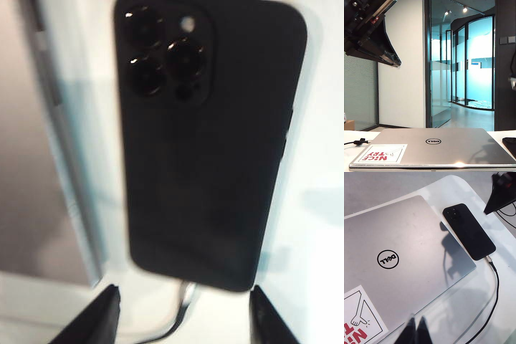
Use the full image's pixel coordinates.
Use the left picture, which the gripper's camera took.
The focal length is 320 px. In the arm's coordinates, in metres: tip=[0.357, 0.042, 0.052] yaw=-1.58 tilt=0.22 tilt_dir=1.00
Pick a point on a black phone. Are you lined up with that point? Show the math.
Black phone: at (205, 144)
Going straight down, the gripper lands at: (229, 186)
Gap right in the picture ≈ -0.012 m
Gap up in the picture ≈ 0.021 m
Picture right, in the arm's axes = (cos(yaw), sin(yaw)) = (cos(-1.58), sin(-1.58)) = (-0.009, -1.000)
Picture up, in the arm's axes = (-sin(yaw), cos(yaw)) = (1.000, -0.009)
Move = gap right · picture right + gap up · picture up = -0.012 · (-0.009, -1.000) + 0.021 · (1.000, -0.009) = (0.021, 0.012) m
New position = tip + move = (0.357, 0.042) + (0.021, 0.012) = (0.378, 0.054) m
Distance to move = √(0.021² + 0.012²) = 0.024 m
Lined up (within 0.02 m)? 0.024 ≥ 0.02, so no
